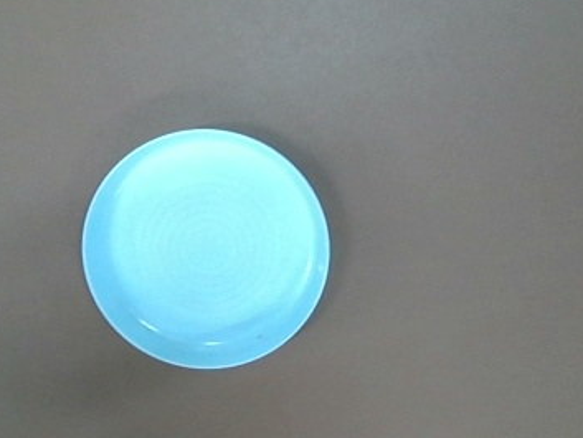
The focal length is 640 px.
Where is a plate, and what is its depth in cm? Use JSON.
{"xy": [205, 232], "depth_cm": 49.2}
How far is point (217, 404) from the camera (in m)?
0.530
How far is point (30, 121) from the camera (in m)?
0.465
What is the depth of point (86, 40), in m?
0.453
